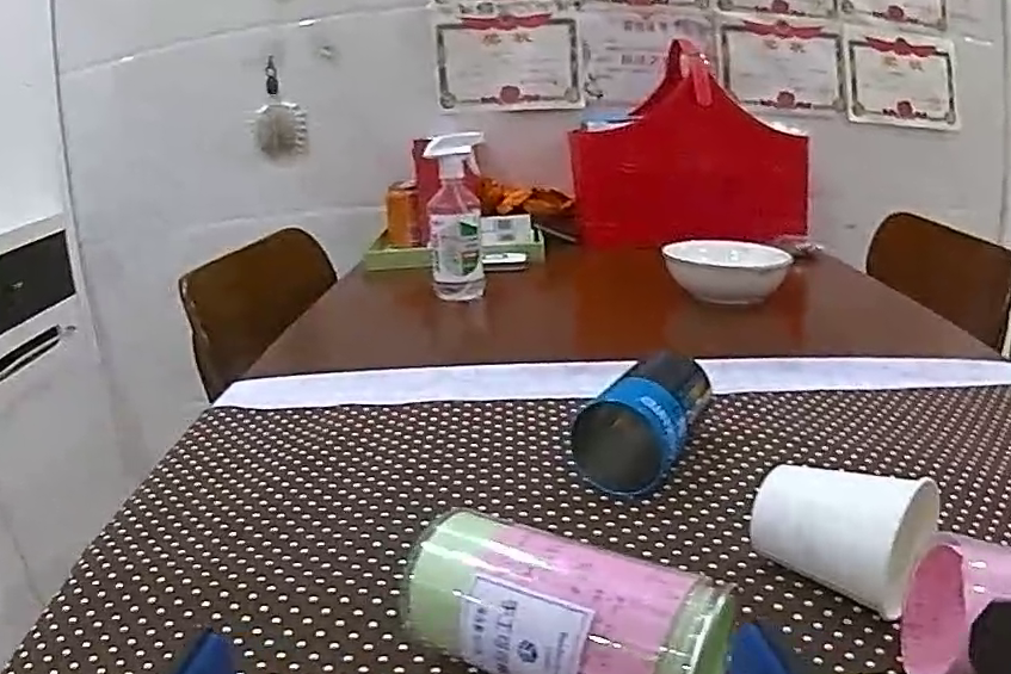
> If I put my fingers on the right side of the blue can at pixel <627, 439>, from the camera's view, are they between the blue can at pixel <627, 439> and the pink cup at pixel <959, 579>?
yes
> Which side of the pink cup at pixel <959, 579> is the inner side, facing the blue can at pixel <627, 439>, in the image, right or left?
left
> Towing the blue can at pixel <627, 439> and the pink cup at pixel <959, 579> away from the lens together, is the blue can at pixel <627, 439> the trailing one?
no
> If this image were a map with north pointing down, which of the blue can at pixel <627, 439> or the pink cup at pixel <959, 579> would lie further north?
the pink cup
